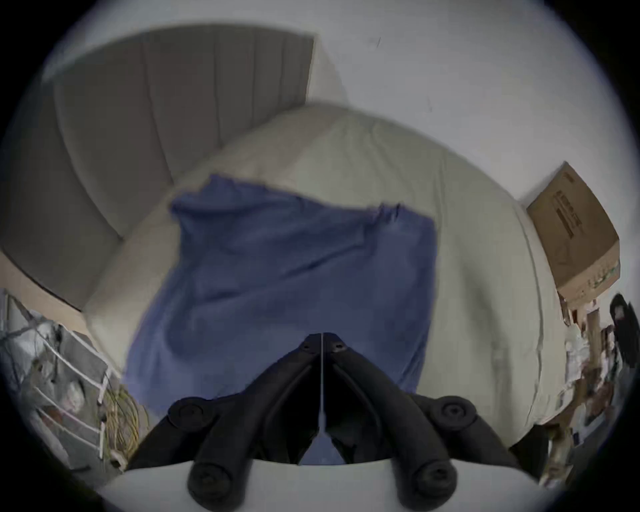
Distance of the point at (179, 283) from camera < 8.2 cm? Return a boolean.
False
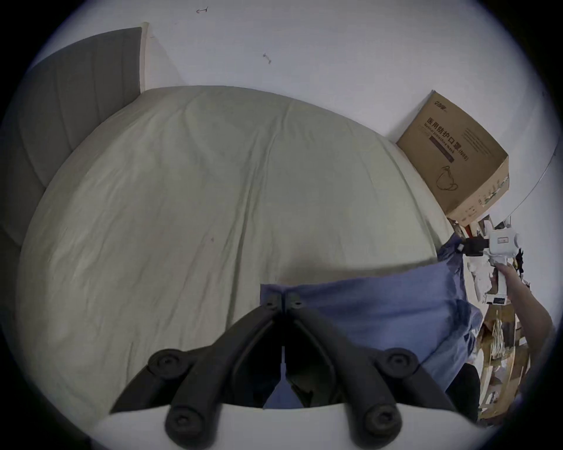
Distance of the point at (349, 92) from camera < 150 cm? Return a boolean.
True
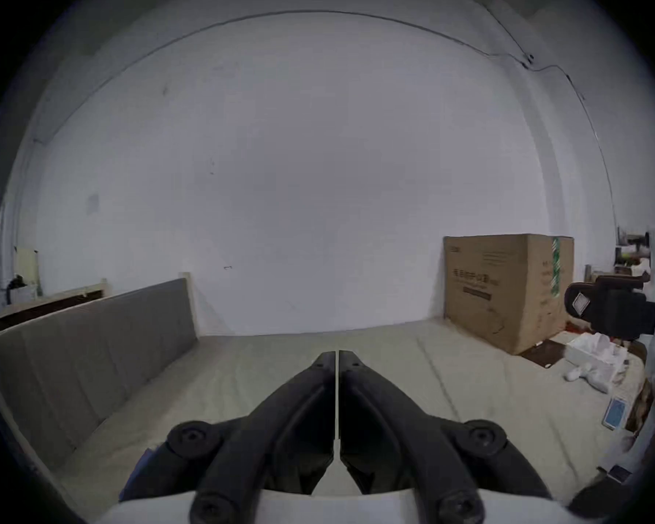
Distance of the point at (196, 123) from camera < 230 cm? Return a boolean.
True
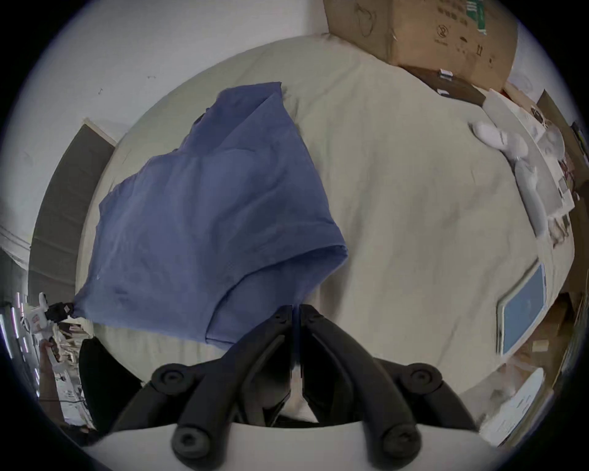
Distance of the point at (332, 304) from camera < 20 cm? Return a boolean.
True
